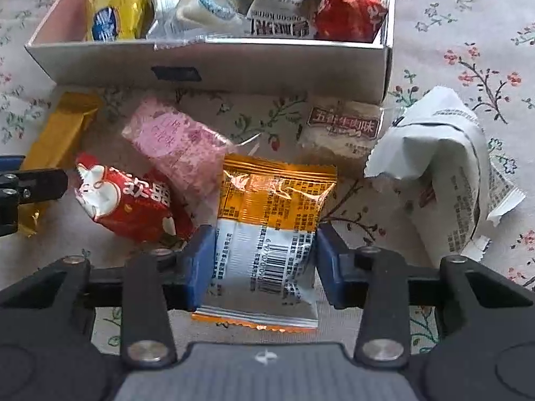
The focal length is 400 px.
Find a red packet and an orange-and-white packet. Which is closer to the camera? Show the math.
Red packet: pixel (126, 204), depth ≈ 19.0 cm
Orange-and-white packet: pixel (268, 234), depth ≈ 13.8 cm
Depths: 13.8 < 19.0
Closer: orange-and-white packet
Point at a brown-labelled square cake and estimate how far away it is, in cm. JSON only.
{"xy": [343, 130], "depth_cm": 19.7}
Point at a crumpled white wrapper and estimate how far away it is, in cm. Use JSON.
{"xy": [439, 170], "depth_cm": 16.0}
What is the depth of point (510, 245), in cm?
17.1
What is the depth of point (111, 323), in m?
0.190
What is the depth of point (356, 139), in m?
0.193
